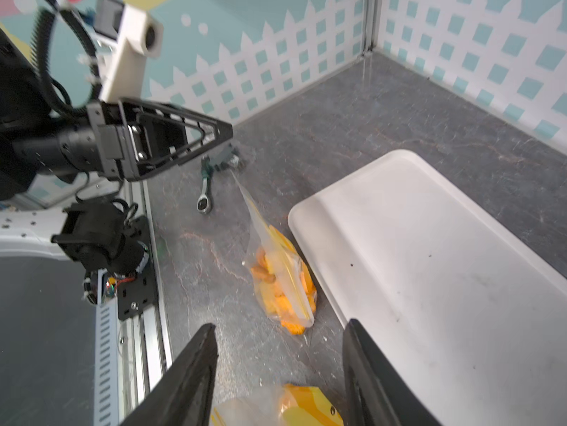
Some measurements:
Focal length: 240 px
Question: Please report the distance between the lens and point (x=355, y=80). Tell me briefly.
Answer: 61.9 cm, roughly.

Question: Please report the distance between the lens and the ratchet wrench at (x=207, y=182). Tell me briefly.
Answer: 52.8 cm, roughly.

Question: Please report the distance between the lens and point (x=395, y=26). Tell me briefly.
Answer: 62.8 cm, roughly.

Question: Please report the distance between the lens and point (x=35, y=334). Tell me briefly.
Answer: 43.1 cm, roughly.

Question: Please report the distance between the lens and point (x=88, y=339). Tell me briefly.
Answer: 40.7 cm, roughly.

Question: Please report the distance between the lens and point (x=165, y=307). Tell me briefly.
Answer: 41.2 cm, roughly.

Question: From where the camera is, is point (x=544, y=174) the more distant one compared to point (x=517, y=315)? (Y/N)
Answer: Y

